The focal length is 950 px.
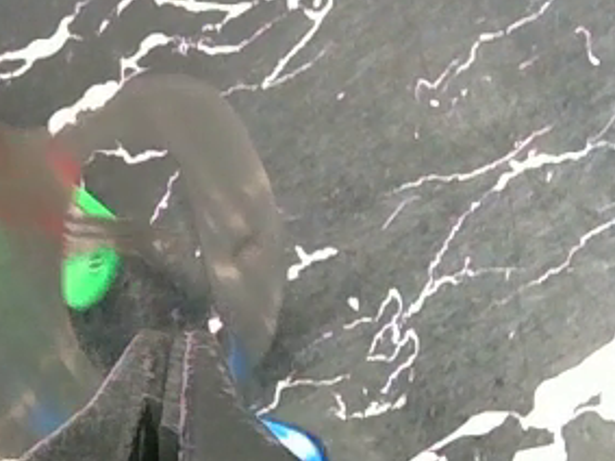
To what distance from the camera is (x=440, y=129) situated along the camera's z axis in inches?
11.26

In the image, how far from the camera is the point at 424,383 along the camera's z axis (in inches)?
10.27

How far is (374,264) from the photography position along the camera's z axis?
0.907ft

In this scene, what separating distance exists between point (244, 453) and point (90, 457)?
0.049ft

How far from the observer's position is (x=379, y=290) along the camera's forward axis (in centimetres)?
27.3

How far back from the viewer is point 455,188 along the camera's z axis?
0.912ft

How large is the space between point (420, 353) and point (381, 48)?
0.322ft

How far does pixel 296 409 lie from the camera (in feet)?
0.879

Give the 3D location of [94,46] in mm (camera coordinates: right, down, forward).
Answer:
(-77, -66, 334)

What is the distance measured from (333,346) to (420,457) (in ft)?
0.129

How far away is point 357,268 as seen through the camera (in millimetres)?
278

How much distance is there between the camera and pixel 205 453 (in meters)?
0.091

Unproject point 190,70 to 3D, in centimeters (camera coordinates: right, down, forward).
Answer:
(-4.0, -5.4, 31.8)

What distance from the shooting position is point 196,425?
9.9 cm

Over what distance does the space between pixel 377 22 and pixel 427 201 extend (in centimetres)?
6.4

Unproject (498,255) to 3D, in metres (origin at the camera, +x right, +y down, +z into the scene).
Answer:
(0.052, 0.007, 0.268)
